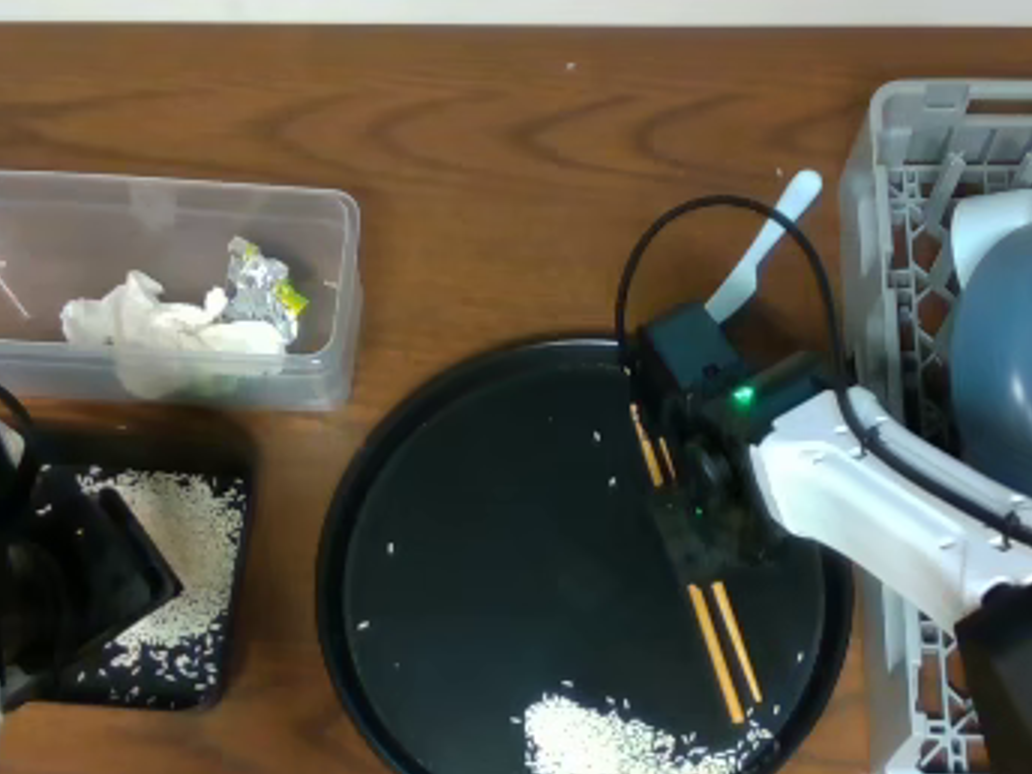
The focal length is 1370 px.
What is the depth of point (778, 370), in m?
0.687
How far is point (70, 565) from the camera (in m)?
0.660
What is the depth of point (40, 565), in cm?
62.6
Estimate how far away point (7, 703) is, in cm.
69.6
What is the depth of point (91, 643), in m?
0.674
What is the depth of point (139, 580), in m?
0.668
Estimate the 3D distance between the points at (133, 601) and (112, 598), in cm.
1.1
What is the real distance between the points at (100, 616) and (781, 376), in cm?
35.5
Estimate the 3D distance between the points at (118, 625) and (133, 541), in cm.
4.4
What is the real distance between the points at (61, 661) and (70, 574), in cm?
5.0
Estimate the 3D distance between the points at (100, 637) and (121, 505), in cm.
6.9
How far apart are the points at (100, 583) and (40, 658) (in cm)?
4.7
